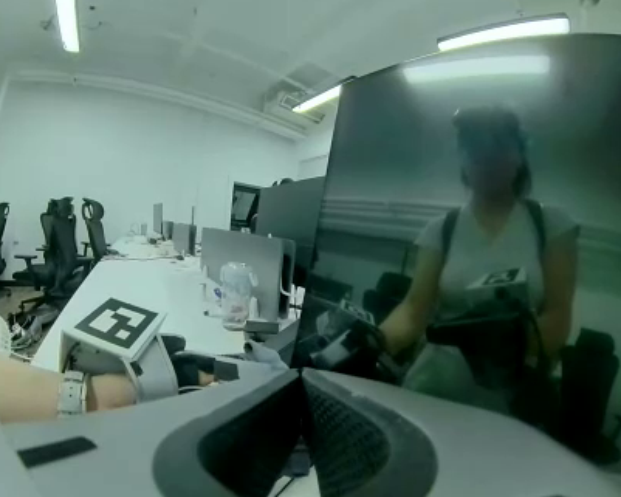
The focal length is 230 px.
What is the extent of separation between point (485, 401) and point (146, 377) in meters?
0.228

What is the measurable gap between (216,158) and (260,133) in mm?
921

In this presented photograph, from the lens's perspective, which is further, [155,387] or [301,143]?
[301,143]

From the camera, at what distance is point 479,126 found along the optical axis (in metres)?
0.145

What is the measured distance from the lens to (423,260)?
0.168m

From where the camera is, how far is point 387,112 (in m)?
0.203

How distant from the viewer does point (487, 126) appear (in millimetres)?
141

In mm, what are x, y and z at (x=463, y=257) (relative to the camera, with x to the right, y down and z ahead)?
(107, 6, 148)

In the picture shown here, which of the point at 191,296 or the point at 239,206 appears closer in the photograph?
the point at 191,296

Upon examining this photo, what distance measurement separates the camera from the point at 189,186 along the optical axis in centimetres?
313.9

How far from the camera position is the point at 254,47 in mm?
2519

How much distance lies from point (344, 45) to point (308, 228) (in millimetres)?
3174

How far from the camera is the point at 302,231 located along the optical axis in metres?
0.774

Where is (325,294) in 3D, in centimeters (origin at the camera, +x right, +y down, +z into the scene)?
(1.5, 4.6, 22.8)

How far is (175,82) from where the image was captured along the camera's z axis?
8.907 ft

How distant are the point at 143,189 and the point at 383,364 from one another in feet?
11.815

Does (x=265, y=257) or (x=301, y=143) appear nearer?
(x=265, y=257)
